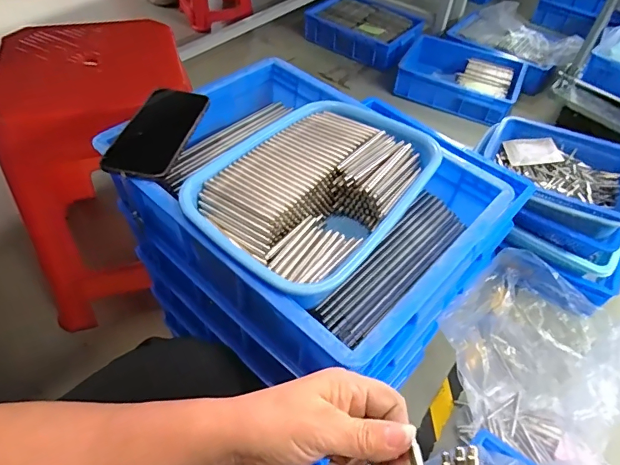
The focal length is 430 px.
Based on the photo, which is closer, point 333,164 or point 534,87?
point 333,164

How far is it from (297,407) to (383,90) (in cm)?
154.6

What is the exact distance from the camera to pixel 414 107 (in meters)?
1.600

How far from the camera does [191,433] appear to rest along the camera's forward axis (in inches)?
10.86

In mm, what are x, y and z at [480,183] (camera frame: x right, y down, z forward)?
(206, -59, 522)

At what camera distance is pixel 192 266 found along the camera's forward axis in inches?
21.27

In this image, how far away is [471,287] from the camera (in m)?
0.906

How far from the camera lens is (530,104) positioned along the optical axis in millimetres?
1587

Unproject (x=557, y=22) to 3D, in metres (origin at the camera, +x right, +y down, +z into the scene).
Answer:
(1.113, -0.945, 1.950)

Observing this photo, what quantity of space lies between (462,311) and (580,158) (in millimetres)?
453

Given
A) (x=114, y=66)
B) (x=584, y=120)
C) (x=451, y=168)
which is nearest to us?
(x=451, y=168)

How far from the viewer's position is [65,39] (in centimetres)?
73.8

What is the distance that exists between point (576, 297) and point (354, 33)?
1.298m

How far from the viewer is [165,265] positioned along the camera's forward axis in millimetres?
637

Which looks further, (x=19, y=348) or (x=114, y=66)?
(x=19, y=348)

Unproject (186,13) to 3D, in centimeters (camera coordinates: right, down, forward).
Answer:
(-53.9, -96.0, 189.4)

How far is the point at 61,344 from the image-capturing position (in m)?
0.911

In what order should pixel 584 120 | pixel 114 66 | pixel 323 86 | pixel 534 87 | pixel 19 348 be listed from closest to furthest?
pixel 323 86 → pixel 114 66 → pixel 19 348 → pixel 584 120 → pixel 534 87

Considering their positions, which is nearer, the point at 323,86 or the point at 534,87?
the point at 323,86

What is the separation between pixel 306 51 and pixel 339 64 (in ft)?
0.461

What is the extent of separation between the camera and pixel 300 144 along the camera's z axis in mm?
545

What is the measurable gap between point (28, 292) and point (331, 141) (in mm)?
768

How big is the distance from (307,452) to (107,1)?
220.5 centimetres
